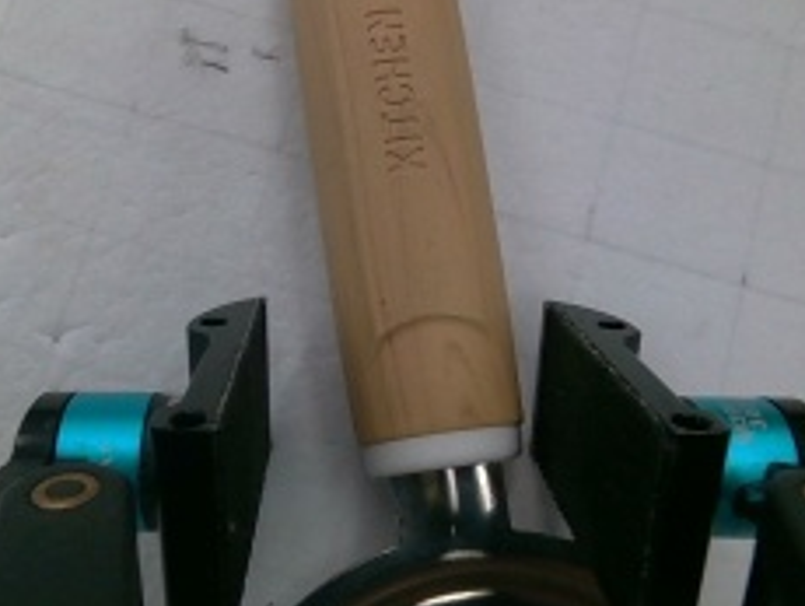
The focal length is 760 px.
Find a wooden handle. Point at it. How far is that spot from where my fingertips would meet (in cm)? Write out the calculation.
Where the fingertips would meet: at (398, 376), depth ≈ 11.4 cm
Wooden handle: at (400, 169), depth ≈ 9.5 cm
Ahead = object depth - fingertip depth = 9.5 - 11.4 = -1.9 cm
Right of the fingertips ≈ -0.1 cm
Down from the fingertips ≈ -2.7 cm
Distance = sqrt(ahead^2 + right^2 + down^2) = sqrt((-1.9)^2 + (-0.1)^2 + (-2.7)^2) = 3.3 cm
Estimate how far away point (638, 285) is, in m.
0.113
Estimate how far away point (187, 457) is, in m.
0.068
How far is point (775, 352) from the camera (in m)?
0.112
